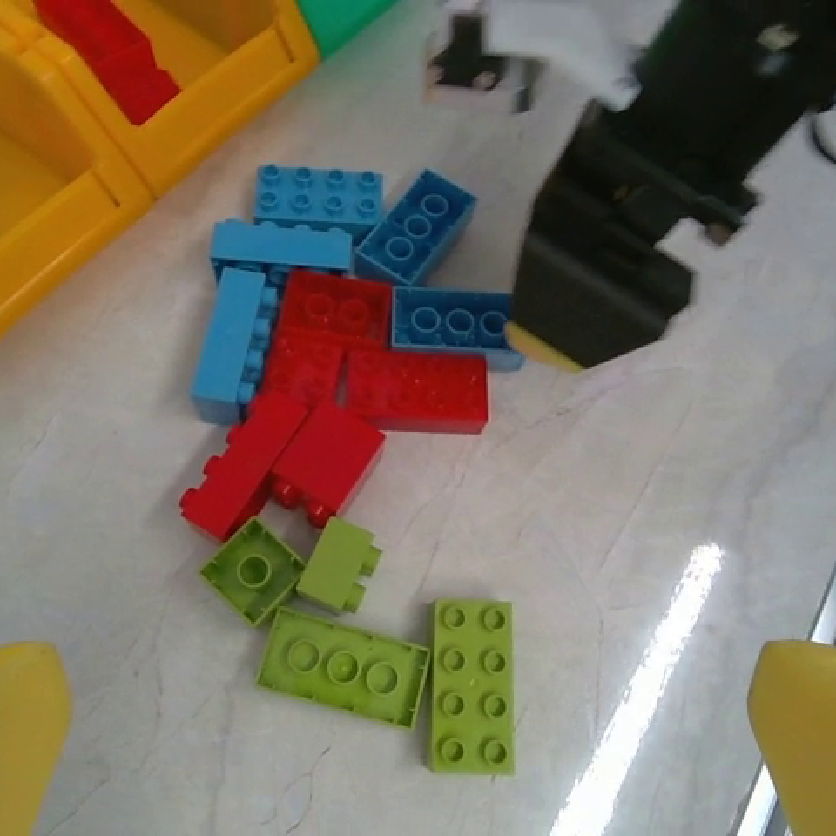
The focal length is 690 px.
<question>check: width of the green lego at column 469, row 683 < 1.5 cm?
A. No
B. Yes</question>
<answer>A.</answer>
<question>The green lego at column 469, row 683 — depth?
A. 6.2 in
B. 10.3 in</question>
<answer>B.</answer>
